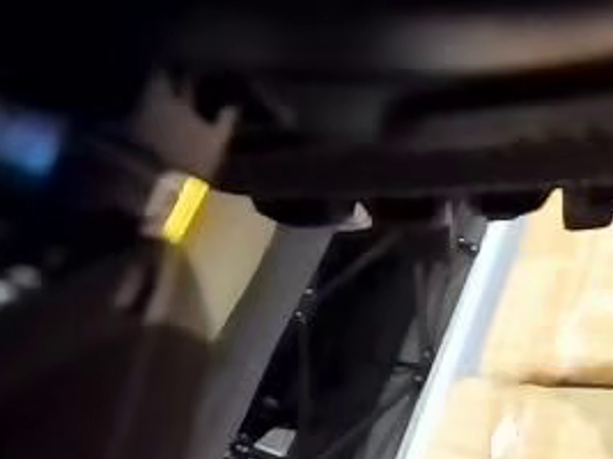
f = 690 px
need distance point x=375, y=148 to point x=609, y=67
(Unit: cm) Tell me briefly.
Approximately 2.3 centimetres.
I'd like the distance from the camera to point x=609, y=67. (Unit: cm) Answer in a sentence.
That's 5.2 centimetres.
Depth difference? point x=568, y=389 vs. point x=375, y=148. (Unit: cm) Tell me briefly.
Just about 16.4 centimetres.
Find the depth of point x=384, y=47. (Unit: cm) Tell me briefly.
5.2 centimetres from the camera.
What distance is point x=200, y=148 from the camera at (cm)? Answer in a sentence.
The camera is 6.5 centimetres from point x=200, y=148.
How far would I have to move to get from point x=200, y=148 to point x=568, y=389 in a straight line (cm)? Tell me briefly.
Estimated: 20.5 centimetres.
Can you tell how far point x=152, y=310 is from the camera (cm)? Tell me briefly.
Estimated at 5.8 centimetres.
